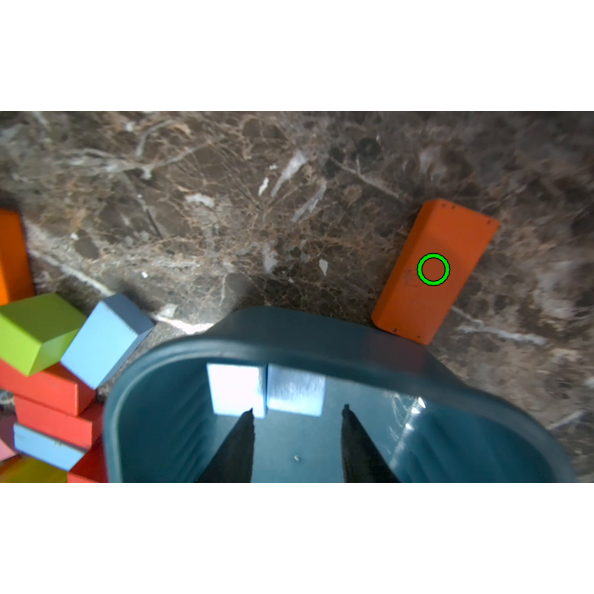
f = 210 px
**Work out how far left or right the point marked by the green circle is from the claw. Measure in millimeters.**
65 mm to the right

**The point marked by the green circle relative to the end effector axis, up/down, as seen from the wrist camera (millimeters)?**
57 mm up

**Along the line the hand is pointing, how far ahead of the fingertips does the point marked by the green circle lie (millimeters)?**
Around 32 mm

